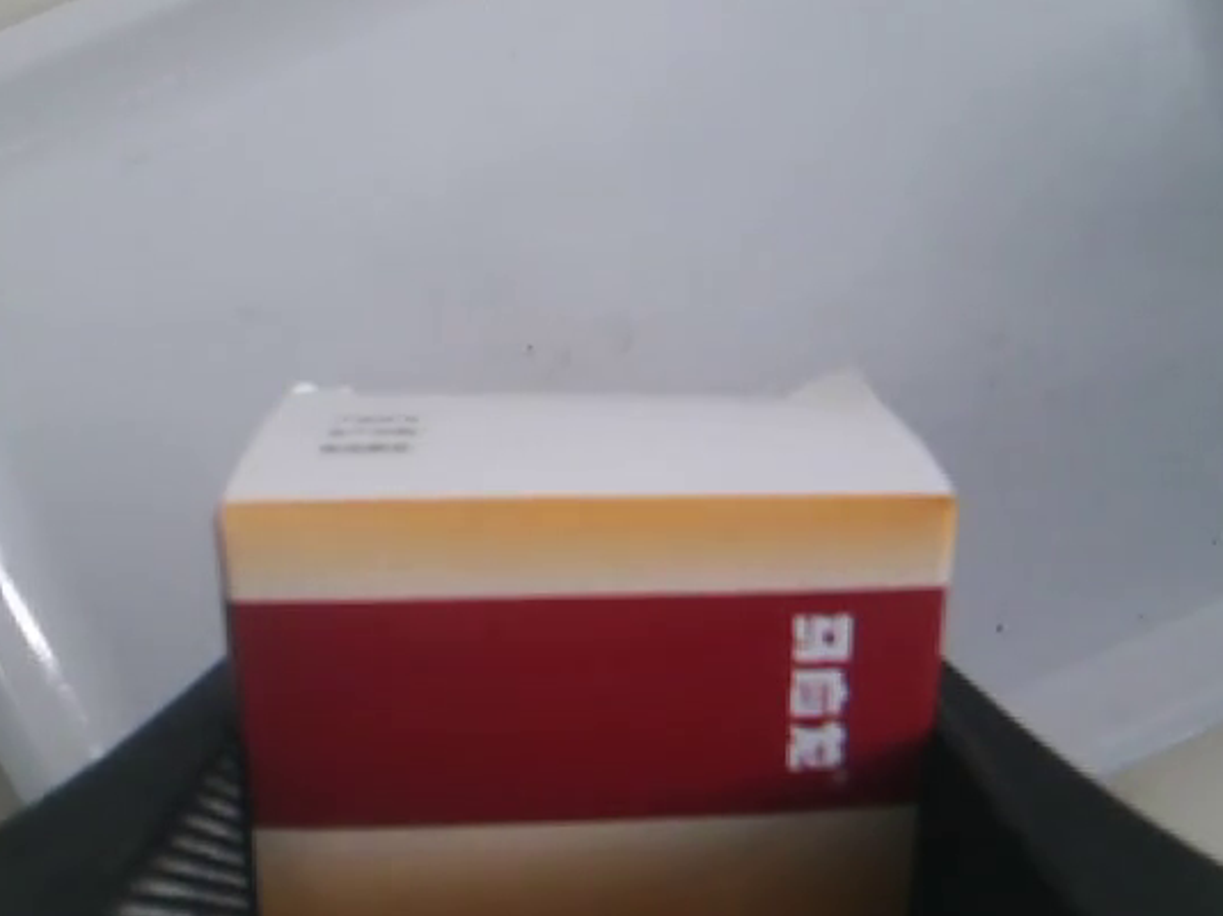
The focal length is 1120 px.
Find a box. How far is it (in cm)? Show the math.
Position in the image: (585, 658)
Edges: (241, 691), (935, 691)
Size in the image = 935 - 241 = 694 px
Physical size ≈ 5.7 cm
Distance = focal length · physical size / size in the image = 1120 · 5.7 / 694 = 9.2 cm
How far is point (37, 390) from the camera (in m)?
0.191
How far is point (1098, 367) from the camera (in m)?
0.211
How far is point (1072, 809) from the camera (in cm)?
8.2
